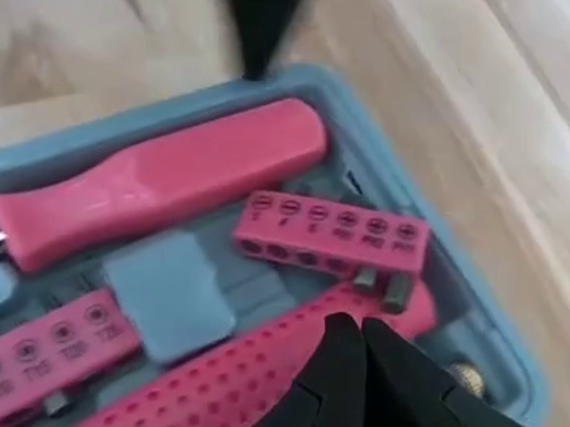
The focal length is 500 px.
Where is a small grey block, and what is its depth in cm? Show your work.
Location: (170, 290)
Endpoints: (144, 240), (195, 351)
Size in the image = sqrt((195 - 144)^2 + (351 - 240)^2) = 122 px
True size: about 3.1 cm
Distance = focal length * true size / size in the image = 500 * 3.1 / 122 = 12.7 cm
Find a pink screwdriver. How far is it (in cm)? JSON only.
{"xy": [164, 176], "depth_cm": 12.9}
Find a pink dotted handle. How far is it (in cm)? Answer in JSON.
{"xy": [209, 391], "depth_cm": 11.4}
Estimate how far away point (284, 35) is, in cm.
12.3
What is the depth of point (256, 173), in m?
0.138
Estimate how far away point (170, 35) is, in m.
0.173
